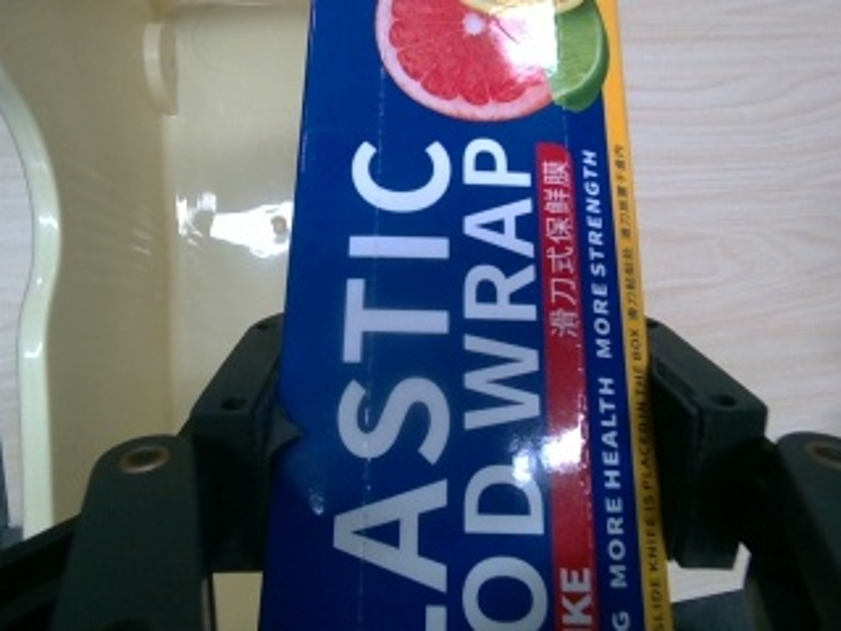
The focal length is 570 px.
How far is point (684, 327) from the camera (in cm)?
41.1
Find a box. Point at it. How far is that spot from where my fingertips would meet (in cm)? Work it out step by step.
Where the fingertips would meet: pixel (446, 353), depth: about 11.4 cm
Box: pixel (469, 498), depth: about 7.8 cm
Ahead = object depth - fingertip depth = 7.8 - 11.4 = -3.6 cm
Right of the fingertips: about 0.0 cm
Down from the fingertips: about 1.7 cm
Straight-line distance = sqrt(ahead^2 + right^2 + down^2) = sqrt((-3.6)^2 + 0.0^2 + 1.7^2) = 4.0 cm
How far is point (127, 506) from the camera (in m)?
0.060
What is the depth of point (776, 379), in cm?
42.3
